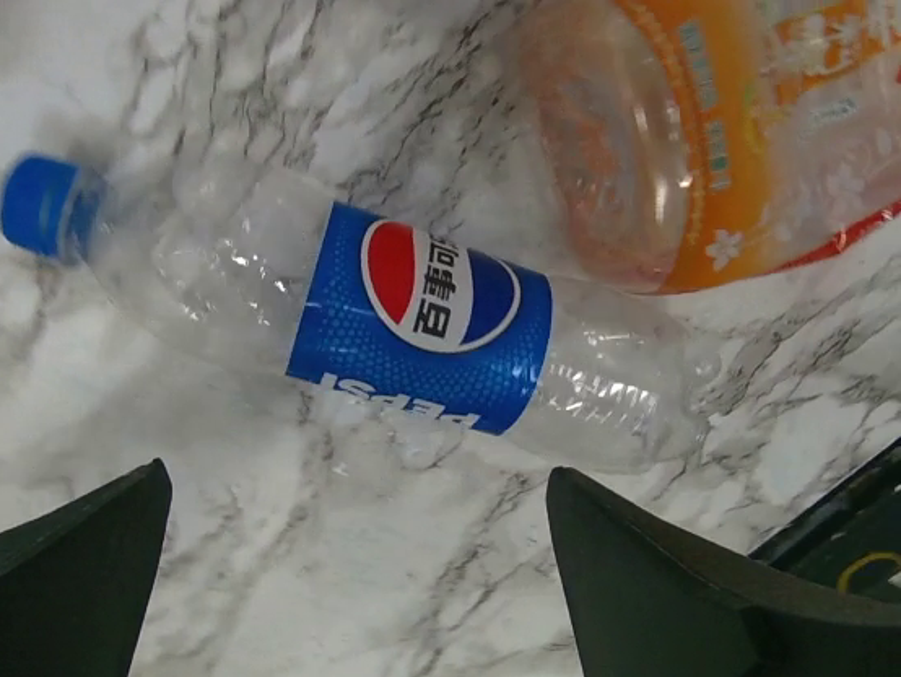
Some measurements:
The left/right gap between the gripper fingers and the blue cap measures 9.8 cm left.
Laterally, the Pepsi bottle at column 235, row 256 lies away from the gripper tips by 4.8 cm left.
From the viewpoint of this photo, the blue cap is 18.9 cm away.
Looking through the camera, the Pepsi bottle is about 23.3 cm away.
